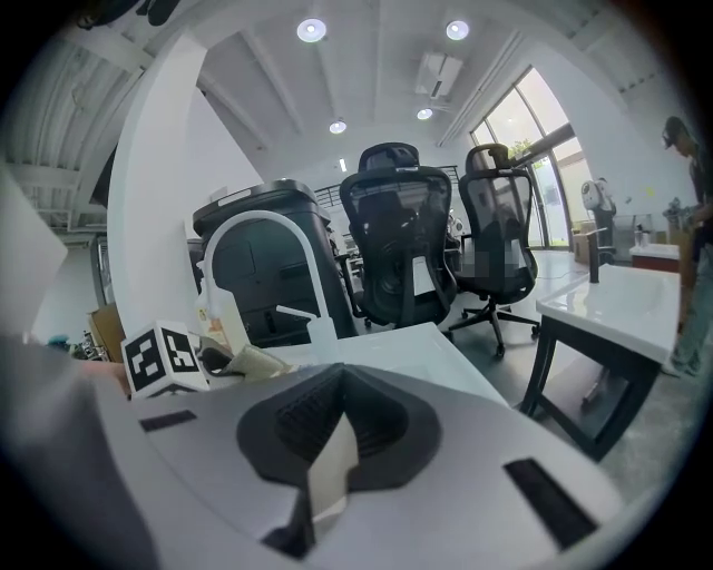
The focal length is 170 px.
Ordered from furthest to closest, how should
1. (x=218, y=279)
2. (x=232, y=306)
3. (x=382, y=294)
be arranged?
(x=382, y=294) > (x=218, y=279) > (x=232, y=306)

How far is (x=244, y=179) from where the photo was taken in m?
2.092

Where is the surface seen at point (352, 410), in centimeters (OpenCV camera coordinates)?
(0.2, 8.2, 9.3)

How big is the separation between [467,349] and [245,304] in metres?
1.228

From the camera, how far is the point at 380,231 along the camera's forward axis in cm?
67.8

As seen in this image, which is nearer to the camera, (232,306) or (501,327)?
(232,306)

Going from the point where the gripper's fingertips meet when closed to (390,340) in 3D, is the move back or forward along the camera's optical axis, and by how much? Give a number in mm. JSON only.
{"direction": "forward", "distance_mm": 281}

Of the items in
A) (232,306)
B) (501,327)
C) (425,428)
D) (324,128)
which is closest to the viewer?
(425,428)

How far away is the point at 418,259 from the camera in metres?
0.673

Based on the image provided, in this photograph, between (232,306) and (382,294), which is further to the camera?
(382,294)

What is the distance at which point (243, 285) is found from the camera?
55.6 centimetres

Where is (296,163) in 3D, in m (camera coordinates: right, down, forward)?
(-1.584, -3.614, 4.305)

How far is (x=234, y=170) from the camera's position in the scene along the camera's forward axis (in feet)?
6.100

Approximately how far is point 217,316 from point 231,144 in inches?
121.17

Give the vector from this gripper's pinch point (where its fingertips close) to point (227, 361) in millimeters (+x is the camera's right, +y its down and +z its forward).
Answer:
(-209, 85, 138)

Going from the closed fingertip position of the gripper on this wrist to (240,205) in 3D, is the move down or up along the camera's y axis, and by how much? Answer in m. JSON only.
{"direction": "up", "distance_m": 0.319}

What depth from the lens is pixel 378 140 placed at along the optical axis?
420.2 centimetres

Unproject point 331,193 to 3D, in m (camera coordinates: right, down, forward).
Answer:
(-0.581, -2.858, 4.939)

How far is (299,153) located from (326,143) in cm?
87.9

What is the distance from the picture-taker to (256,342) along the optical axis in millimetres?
574

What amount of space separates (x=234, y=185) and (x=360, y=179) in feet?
7.345

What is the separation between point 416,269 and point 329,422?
26.39 inches

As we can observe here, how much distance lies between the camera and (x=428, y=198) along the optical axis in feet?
2.121

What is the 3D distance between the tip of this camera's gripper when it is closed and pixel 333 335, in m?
0.250

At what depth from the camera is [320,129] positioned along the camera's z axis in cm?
390.7

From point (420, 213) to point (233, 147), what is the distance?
2.984m

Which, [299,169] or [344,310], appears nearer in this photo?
[344,310]
